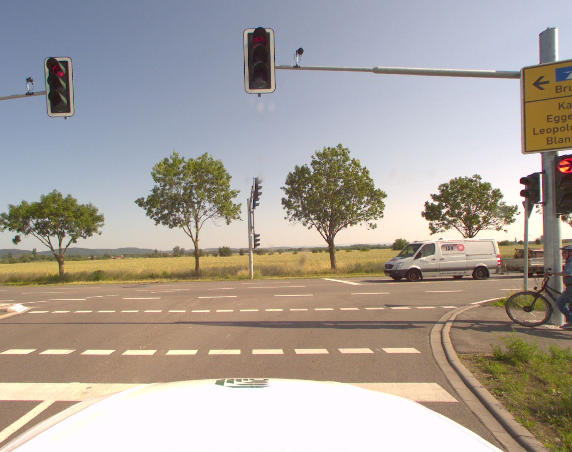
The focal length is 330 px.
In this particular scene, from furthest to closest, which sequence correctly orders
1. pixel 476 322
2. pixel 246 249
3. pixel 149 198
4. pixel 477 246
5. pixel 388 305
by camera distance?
1. pixel 149 198
2. pixel 246 249
3. pixel 477 246
4. pixel 388 305
5. pixel 476 322

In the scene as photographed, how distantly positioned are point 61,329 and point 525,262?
39.7 feet

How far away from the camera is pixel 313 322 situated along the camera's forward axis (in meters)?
7.28

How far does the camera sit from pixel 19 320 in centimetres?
728

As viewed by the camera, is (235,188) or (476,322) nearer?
(476,322)

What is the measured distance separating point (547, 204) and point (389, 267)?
102ft

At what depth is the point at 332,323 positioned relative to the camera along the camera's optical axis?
720 centimetres

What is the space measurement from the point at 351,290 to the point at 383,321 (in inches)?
272

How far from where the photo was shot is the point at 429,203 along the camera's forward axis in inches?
1484

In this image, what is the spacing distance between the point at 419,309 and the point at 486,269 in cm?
1301

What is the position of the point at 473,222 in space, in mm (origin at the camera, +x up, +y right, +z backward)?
(144, 19183, -37692)

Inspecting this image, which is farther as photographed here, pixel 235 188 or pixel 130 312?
pixel 235 188

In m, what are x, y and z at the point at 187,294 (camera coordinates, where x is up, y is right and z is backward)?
(-2.86, -4.19, -13.16)

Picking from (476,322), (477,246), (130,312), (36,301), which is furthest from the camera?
(477,246)

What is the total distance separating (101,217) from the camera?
33688 mm

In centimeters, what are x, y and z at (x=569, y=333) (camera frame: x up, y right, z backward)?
(-204, 527, -692)

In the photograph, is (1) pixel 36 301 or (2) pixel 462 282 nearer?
(1) pixel 36 301

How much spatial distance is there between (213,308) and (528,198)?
938 centimetres

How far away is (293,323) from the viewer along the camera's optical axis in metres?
7.22

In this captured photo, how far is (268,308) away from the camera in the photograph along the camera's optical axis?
922cm

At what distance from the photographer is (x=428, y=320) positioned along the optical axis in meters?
7.61

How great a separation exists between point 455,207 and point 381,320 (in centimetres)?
3215

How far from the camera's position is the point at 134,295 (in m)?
13.0
